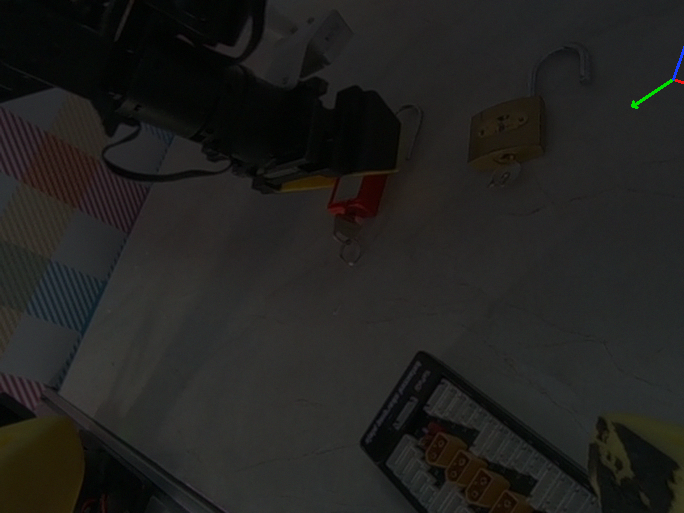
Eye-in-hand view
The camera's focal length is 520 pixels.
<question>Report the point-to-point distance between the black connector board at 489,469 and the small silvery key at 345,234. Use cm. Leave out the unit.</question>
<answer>21.0</answer>
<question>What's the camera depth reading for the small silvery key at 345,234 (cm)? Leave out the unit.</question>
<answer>40.6</answer>
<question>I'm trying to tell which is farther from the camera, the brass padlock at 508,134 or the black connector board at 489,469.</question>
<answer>brass padlock</answer>
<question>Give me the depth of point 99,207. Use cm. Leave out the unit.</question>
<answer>81.4</answer>
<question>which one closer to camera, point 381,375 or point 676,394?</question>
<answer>point 676,394</answer>
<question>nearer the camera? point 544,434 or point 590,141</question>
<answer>point 544,434</answer>
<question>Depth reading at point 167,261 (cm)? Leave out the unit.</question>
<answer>64.5</answer>
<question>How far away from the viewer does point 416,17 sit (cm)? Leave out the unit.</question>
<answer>48.6</answer>
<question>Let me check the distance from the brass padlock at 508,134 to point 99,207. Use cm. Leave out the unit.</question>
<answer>69.7</answer>
